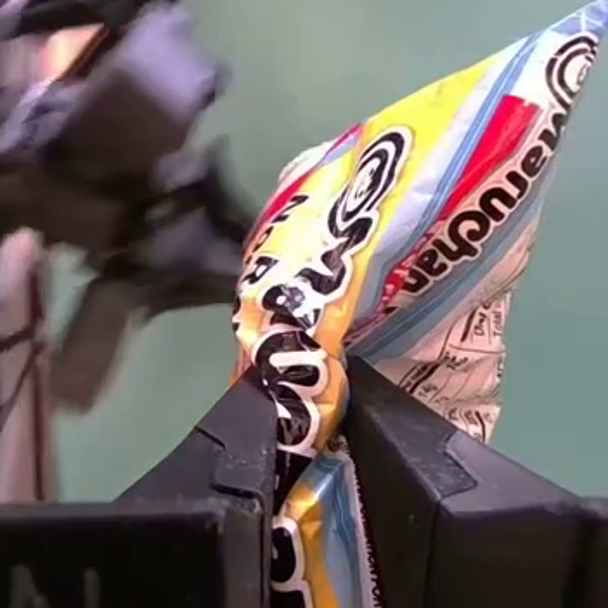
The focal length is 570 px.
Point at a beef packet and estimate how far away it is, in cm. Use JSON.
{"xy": [392, 241], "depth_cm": 9.1}
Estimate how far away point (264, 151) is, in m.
0.342
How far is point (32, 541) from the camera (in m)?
0.034
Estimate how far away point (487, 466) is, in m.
0.066
